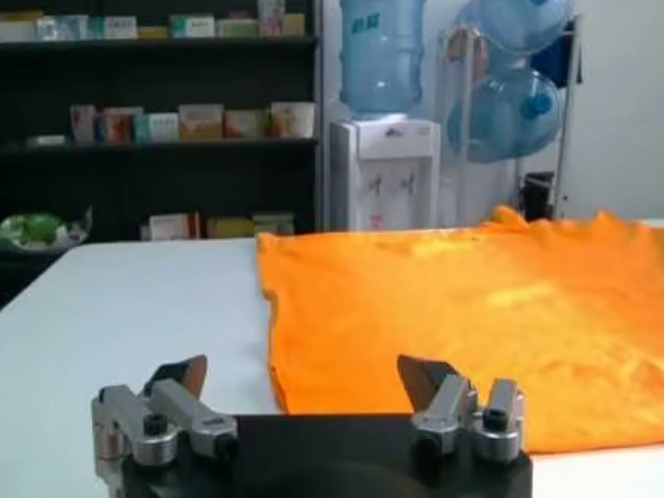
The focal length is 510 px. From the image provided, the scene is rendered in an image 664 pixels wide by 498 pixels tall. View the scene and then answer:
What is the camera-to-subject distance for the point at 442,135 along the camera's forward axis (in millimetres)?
1910

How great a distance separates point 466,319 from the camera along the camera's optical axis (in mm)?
449

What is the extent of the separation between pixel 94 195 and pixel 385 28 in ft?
3.859

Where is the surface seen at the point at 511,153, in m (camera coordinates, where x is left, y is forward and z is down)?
(-0.572, 1.702, -0.306)

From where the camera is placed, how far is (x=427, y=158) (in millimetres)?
1649

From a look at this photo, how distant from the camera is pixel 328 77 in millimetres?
1839

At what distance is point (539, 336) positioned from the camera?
417 millimetres

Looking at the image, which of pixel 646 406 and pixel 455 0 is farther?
pixel 455 0

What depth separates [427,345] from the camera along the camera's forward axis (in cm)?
40.2

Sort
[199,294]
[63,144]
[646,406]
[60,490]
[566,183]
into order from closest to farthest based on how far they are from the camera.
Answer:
1. [60,490]
2. [646,406]
3. [199,294]
4. [63,144]
5. [566,183]

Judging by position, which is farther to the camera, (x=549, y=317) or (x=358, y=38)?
(x=358, y=38)

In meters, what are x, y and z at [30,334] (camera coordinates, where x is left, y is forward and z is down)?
(0.255, 0.411, 0.073)

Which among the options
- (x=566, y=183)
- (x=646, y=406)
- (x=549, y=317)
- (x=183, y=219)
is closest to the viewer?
(x=646, y=406)

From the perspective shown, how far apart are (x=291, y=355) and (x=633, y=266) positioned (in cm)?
40.3

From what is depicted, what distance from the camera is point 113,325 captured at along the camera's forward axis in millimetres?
430

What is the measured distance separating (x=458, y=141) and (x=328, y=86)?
0.489m

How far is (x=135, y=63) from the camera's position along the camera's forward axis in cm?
174.4

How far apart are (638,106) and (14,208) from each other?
243.9 cm

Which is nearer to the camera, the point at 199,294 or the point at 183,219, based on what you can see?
the point at 199,294

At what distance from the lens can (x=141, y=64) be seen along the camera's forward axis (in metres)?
1.748

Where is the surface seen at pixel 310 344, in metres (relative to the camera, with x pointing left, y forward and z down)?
(0.018, 0.402, 0.074)

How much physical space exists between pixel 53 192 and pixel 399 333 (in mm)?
1786

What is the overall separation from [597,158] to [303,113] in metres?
1.264
